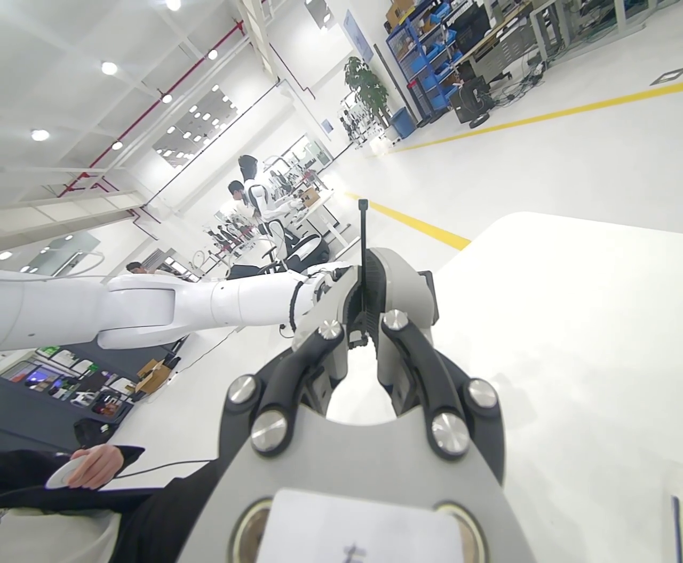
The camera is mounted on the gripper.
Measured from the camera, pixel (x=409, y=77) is 4.47 meters away.
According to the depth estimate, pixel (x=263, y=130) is 5.62 meters from the camera.
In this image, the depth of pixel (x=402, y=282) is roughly 0.10 meters.
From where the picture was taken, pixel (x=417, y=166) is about 3.49 meters away.
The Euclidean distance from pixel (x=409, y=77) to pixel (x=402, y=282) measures 5.68 meters.
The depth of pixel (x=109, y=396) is 3.81 meters.
